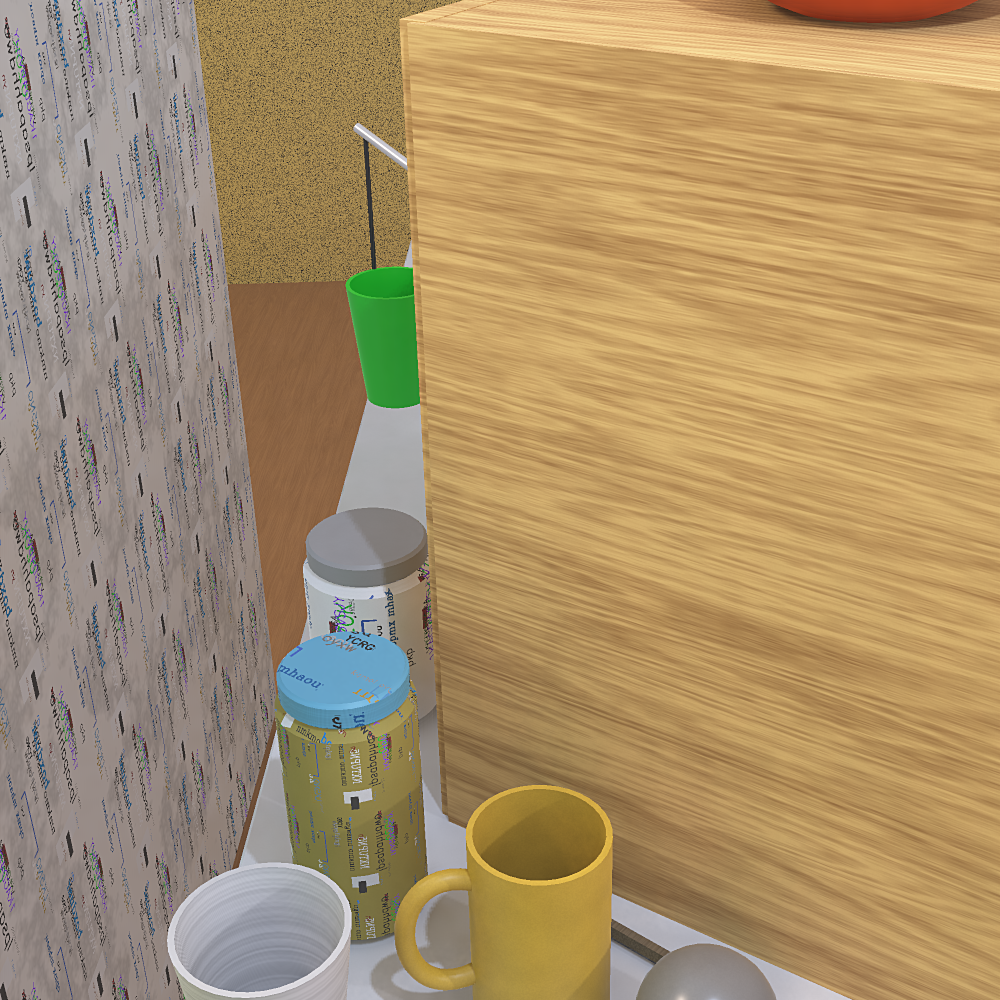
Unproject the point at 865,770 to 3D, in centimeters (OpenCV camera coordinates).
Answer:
(16.4, 12.2, 66.1)

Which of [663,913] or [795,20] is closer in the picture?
[795,20]

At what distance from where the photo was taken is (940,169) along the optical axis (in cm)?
52.7

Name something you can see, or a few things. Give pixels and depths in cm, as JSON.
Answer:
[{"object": "jar", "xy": [353, 771], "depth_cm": 70.6}]

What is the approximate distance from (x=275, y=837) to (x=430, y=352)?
0.311 meters

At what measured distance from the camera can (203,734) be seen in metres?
1.759

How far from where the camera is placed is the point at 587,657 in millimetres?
729

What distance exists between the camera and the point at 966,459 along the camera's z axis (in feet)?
1.867

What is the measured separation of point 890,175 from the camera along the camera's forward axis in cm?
53.9

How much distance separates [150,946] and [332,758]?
943 mm

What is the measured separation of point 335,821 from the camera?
0.721 meters

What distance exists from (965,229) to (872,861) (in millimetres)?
305

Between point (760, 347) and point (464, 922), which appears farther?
point (464, 922)

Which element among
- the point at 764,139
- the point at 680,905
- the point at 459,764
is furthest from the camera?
the point at 459,764

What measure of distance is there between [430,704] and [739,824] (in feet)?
0.867

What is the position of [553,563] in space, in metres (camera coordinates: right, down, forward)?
(0.026, 0.031, 0.715)

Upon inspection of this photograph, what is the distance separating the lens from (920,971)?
692mm

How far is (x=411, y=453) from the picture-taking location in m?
1.254
